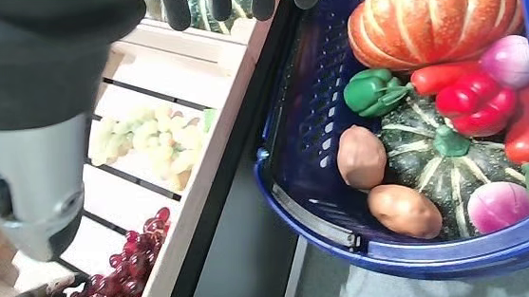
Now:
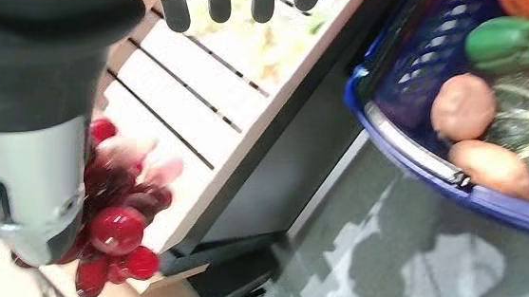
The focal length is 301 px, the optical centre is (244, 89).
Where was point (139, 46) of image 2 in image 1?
hidden
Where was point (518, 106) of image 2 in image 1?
[400, 142]
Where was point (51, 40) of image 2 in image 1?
on the gripper
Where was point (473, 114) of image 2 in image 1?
[369, 160]
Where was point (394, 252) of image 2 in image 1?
out of view
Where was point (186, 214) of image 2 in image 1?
out of view
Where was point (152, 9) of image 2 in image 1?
hidden
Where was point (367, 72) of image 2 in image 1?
[267, 154]
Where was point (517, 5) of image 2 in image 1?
[365, 62]
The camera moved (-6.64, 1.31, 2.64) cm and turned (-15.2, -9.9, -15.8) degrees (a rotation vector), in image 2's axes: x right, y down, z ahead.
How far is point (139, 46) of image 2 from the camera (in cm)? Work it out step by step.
Match in image 1: hidden, so can't triangulate
Depth ≈ 57.8 cm
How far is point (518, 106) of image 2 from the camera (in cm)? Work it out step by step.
Match in image 1: (400, 142)
Lens distortion: small
With the camera's turn undone = (400, 142) rotated by (15.2, 9.9, 15.8) degrees = (455, 115)
Shift in x = 455 − 518 = -63 px
Pixels from centre = 455 − 244 = 211 px
Depth = (focal length × move right − pixels from centre × move ahead) / shift = (301 × (-6.64) − 211 × 2.64) / (-63) = (-1998.64 − 557.04) / (-63) = -2555.68 / (-63) = 40.6 cm
